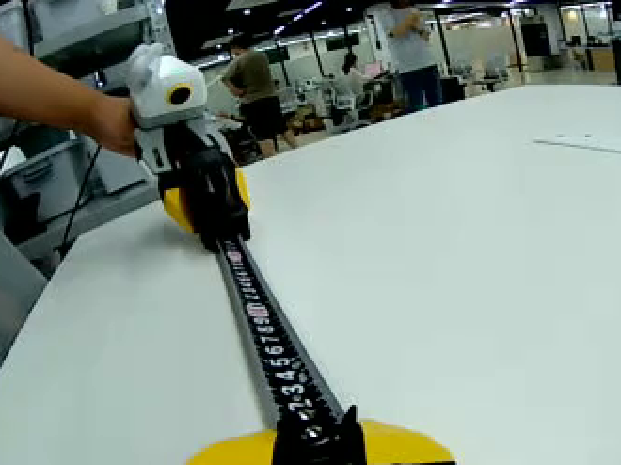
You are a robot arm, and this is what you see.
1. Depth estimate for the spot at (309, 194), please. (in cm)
43.2
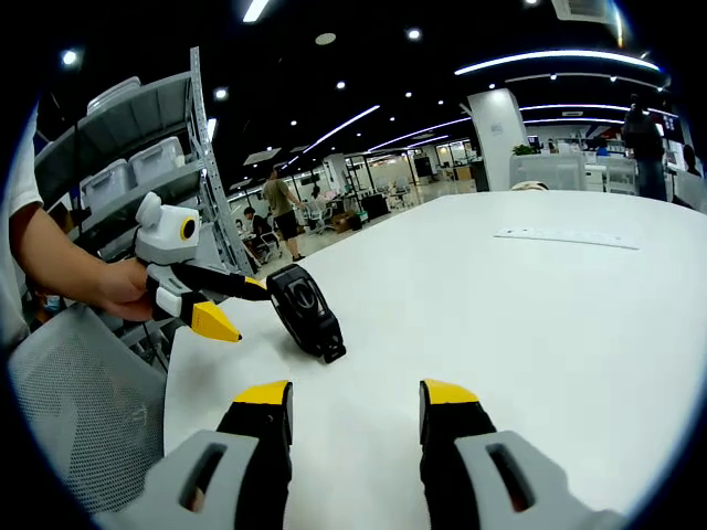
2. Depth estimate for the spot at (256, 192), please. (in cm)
525.4
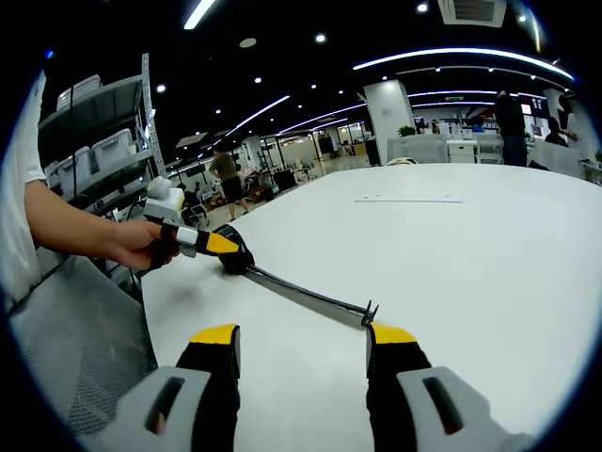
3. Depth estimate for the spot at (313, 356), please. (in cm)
16.3
